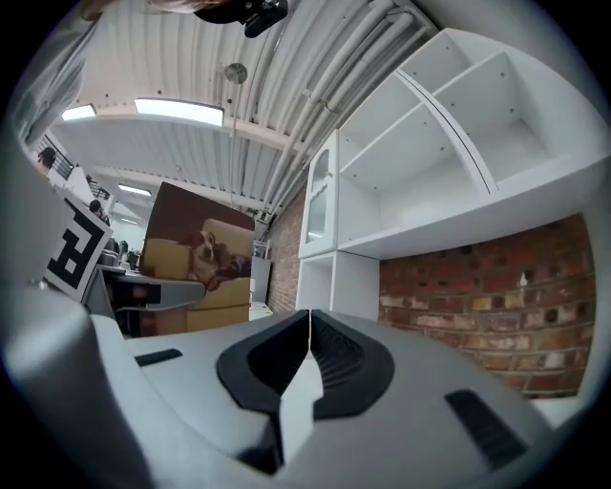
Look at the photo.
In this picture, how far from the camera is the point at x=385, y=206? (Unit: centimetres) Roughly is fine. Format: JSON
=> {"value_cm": 59}
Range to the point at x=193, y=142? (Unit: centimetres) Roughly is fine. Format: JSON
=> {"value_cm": 165}
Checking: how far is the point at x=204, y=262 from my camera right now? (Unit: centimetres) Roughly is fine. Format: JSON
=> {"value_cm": 16}
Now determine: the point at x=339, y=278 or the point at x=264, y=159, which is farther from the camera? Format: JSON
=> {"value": "point at x=264, y=159"}
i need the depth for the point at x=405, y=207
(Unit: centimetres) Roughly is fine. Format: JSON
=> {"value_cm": 50}
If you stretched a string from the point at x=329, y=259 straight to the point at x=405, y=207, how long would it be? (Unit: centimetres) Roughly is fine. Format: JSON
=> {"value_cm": 36}
